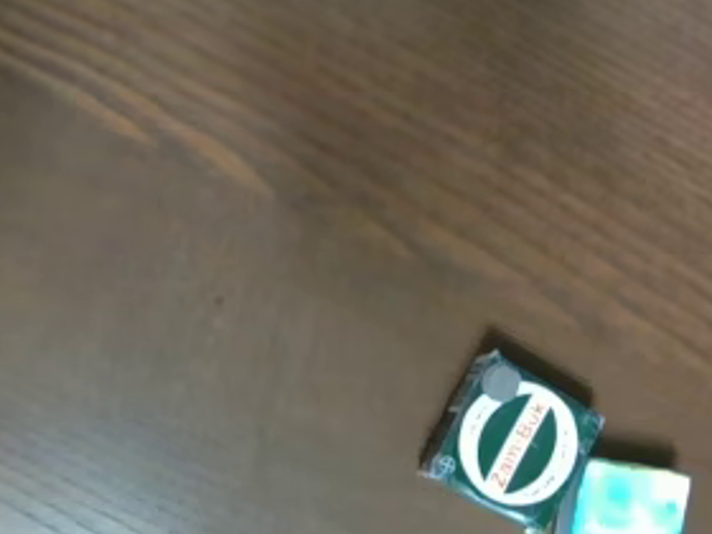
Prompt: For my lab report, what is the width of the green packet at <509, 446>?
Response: 66 millimetres

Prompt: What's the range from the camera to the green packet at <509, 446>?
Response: 377 millimetres

